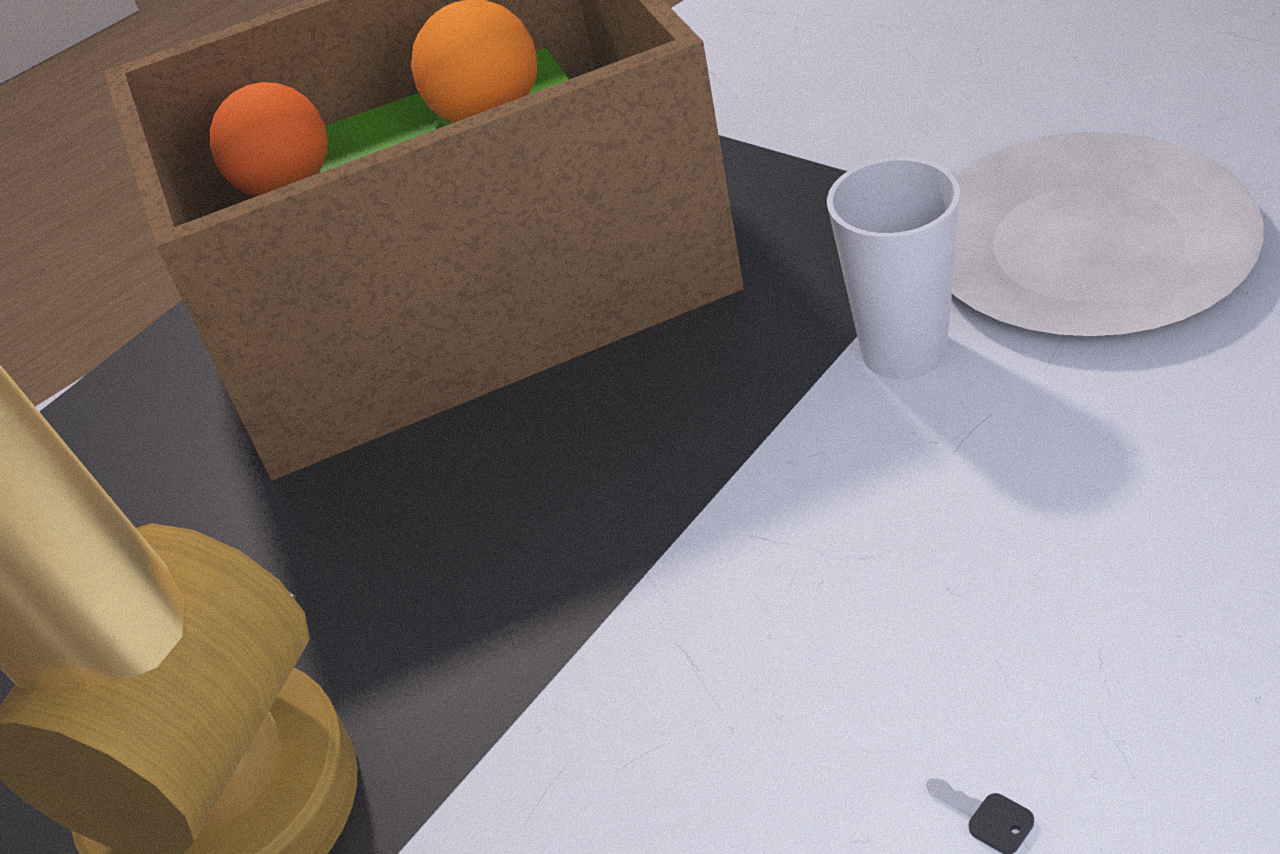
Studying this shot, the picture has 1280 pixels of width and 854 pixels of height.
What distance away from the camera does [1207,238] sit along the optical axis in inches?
34.46

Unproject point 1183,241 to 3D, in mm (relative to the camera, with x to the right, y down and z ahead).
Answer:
(312, -107, 885)

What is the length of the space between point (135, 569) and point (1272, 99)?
2.455 ft

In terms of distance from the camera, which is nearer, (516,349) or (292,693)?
(292,693)

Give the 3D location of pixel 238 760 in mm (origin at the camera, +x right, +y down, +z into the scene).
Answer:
(-169, 141, 649)

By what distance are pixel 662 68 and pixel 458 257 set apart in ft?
0.488

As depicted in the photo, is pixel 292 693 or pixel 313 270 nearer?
pixel 292 693

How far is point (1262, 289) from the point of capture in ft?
2.795

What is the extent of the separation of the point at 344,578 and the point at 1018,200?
0.459 m

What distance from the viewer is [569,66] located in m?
1.009

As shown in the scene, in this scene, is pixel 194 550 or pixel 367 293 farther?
pixel 367 293

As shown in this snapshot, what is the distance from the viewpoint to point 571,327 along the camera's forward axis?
0.896 metres

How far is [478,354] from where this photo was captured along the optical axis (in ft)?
2.893

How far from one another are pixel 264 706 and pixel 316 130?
0.357 meters

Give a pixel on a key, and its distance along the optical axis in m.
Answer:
[988, 816], 0.649 m

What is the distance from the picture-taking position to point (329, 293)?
818 millimetres

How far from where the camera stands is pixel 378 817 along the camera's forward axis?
705mm

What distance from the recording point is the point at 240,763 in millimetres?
666
